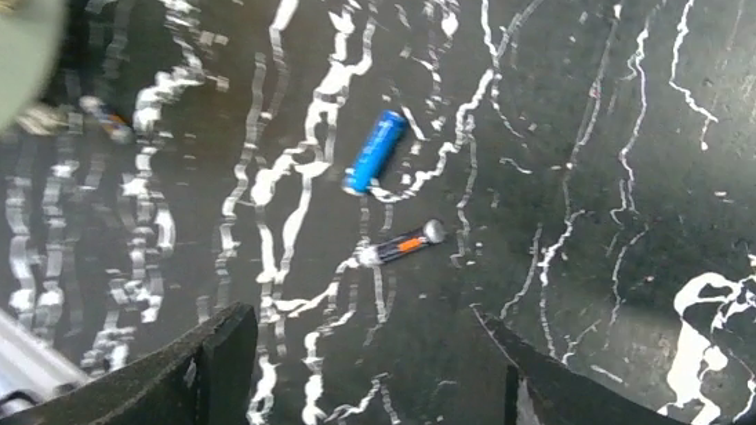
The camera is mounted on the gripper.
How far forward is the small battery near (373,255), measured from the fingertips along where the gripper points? 100 millimeters
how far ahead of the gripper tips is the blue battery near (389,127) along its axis 133 millimeters
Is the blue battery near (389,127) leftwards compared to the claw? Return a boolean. False
